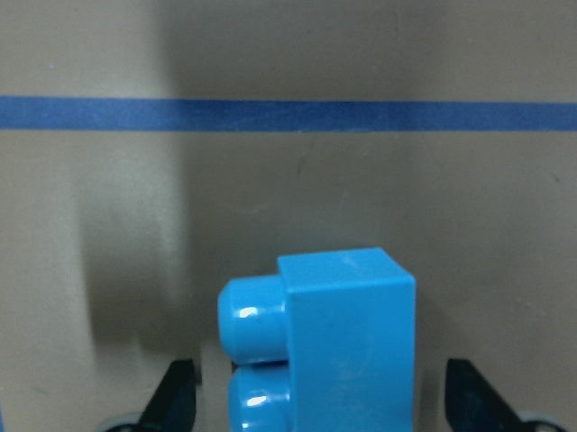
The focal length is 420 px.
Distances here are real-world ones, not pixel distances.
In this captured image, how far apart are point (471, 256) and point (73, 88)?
148mm

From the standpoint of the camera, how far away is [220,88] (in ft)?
0.43

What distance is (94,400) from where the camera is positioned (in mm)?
150

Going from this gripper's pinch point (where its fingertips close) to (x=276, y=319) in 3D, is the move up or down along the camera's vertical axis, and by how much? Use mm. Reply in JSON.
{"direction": "up", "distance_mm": 27}

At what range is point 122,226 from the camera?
0.14m

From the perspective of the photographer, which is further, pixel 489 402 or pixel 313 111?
pixel 313 111

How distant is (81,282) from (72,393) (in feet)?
0.14

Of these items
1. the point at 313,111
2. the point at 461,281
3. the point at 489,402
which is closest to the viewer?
the point at 489,402

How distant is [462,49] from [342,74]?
0.04 m

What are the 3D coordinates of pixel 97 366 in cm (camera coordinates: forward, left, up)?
(14.7, 6.8, -5.3)

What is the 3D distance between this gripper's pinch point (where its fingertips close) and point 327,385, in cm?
3.8

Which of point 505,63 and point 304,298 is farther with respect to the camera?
point 505,63

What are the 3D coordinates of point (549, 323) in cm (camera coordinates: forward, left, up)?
(16.9, -10.5, -4.3)

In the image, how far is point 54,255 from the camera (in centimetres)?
13.7

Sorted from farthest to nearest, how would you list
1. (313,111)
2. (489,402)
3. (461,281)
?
(461,281), (313,111), (489,402)

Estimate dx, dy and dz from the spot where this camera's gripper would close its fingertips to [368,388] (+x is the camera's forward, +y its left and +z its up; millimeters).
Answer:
(-35, -11, 6)

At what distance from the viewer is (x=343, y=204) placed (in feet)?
0.48

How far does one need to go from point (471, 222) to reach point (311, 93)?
0.249ft

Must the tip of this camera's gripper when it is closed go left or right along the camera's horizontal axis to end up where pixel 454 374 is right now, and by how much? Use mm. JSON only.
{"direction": "right", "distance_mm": 42}

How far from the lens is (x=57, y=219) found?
134 millimetres

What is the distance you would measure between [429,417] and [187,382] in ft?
0.33

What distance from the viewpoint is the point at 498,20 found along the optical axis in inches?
5.47

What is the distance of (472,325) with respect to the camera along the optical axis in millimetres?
164

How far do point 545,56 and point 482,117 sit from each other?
3.0cm

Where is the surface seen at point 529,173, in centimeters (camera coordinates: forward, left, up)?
(15.3, -8.7, 1.6)

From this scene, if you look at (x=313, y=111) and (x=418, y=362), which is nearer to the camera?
(x=313, y=111)

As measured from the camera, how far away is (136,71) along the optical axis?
12.8 centimetres
